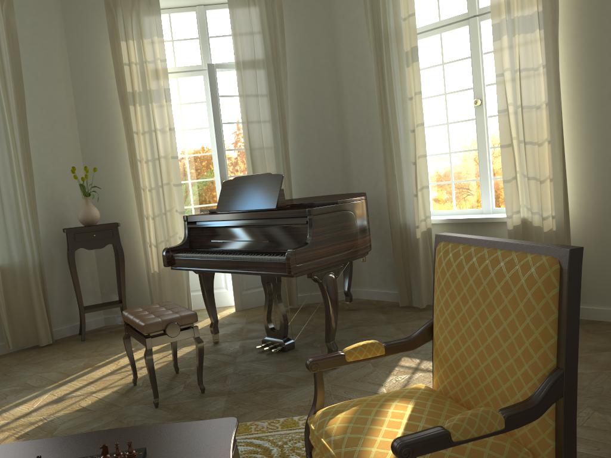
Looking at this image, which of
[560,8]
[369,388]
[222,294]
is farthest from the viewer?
[222,294]

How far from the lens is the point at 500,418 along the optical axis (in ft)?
4.33

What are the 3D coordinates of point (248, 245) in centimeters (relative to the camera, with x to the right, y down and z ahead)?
(-43, 12, 402)

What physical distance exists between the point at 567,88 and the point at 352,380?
2828 millimetres

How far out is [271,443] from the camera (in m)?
2.75

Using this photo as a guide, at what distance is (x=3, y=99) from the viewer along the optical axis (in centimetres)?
492

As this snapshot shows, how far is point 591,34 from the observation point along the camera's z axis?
4.02 m

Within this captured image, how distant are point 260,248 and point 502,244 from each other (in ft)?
8.11

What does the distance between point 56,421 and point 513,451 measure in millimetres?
2912

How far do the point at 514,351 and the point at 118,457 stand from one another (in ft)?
3.98

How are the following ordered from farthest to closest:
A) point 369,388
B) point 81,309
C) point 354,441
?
point 81,309 → point 369,388 → point 354,441

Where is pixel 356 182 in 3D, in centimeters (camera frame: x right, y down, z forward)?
(55, -50, 570)

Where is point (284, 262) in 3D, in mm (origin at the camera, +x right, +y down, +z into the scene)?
(-136, 222, 3490)

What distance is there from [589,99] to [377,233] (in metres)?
2.33

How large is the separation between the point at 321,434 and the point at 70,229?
4224 millimetres

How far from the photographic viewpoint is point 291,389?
3458mm

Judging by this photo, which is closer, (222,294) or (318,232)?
(318,232)

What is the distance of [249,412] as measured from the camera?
3.16m

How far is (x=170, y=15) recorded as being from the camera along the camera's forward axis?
5864 millimetres

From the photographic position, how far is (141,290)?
5.79m

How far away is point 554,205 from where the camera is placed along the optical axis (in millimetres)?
4181

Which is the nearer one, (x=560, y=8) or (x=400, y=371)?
(x=400, y=371)

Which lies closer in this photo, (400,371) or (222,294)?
(400,371)
